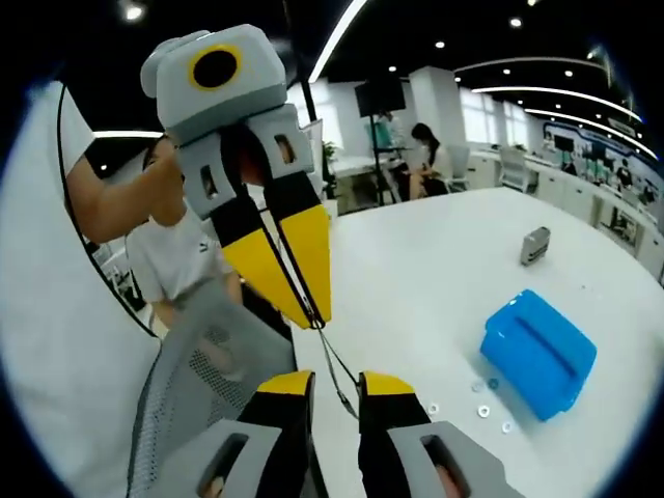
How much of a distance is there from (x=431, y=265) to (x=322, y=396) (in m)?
0.331

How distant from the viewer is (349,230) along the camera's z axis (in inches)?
25.14

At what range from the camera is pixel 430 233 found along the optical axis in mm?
542

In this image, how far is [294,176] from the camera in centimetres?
9.4

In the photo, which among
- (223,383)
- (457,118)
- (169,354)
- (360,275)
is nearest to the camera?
(169,354)

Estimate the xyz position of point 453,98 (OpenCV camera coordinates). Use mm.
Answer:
(2277, -3215, 2769)

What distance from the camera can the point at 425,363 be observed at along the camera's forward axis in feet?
0.815

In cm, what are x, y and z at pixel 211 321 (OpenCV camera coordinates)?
(-15.0, 6.6, 23.2)

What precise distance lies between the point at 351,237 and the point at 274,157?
0.517 m

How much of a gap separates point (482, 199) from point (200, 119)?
37.57 inches

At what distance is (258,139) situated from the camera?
9.5 centimetres

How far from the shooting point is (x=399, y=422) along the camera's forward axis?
0.191 ft

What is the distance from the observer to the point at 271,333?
304 millimetres

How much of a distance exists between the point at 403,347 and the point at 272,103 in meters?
0.303

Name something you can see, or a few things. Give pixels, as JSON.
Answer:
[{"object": "tweezers", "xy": [344, 399]}]

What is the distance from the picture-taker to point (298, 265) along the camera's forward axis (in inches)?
3.51

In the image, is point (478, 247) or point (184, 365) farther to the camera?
point (478, 247)

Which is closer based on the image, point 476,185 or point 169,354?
point 169,354
